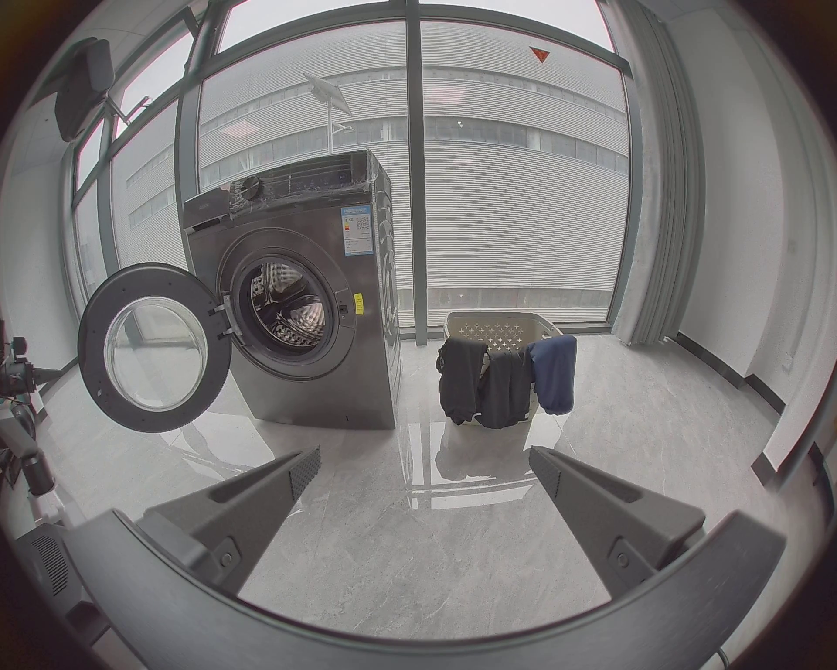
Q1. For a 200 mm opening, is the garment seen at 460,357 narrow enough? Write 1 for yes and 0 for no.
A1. 1

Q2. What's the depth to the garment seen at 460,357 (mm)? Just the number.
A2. 621

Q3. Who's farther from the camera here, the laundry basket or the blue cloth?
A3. laundry basket

